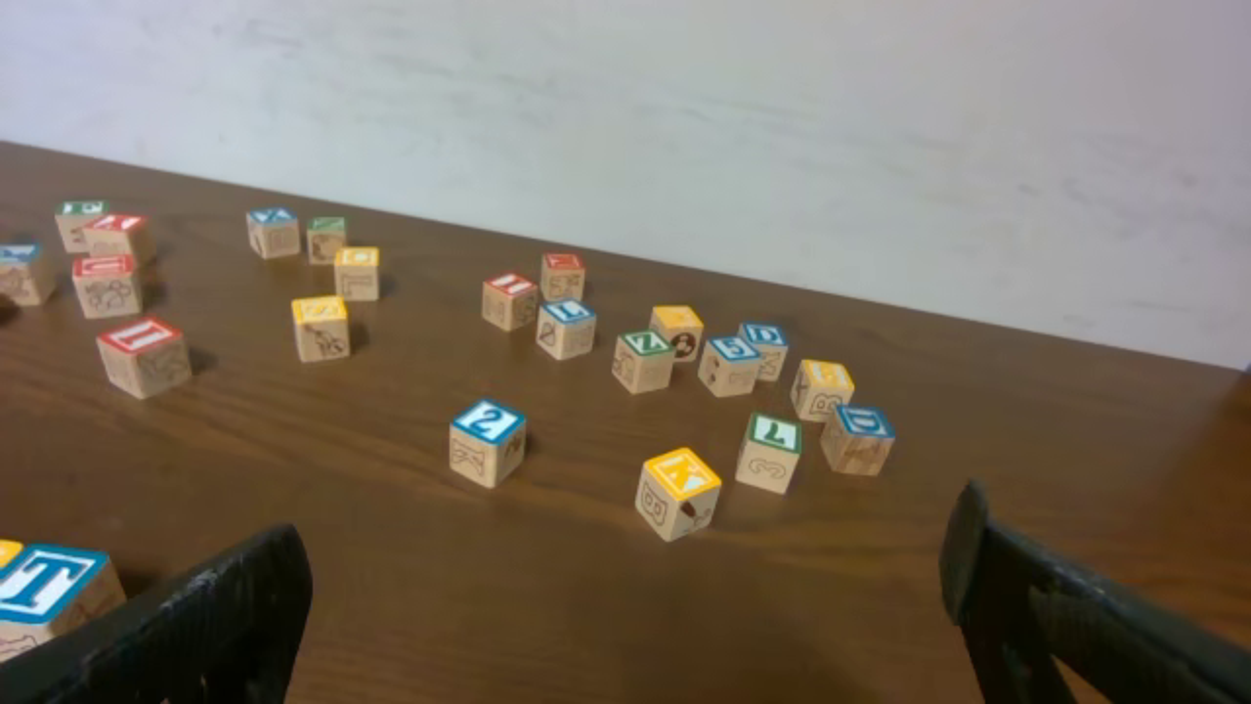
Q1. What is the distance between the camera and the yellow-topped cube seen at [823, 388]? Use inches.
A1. 16.6 in

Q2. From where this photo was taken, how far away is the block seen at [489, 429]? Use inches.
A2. 12.9 in

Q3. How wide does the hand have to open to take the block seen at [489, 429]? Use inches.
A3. 1.7 in

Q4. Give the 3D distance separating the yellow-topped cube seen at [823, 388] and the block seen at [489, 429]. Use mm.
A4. 223 mm

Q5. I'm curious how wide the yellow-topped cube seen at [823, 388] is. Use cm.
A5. 4.0 cm

